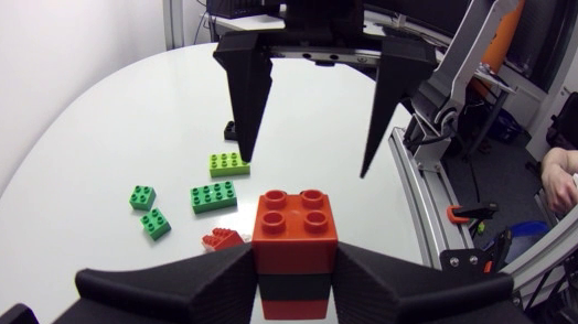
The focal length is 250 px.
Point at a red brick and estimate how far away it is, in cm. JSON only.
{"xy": [296, 225], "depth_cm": 9.7}
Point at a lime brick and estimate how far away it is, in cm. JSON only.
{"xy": [228, 163], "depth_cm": 37.8}
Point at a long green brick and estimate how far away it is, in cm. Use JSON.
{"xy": [214, 197], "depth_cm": 33.3}
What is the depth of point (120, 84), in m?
0.567
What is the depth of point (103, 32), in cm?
56.8
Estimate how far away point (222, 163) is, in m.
0.375
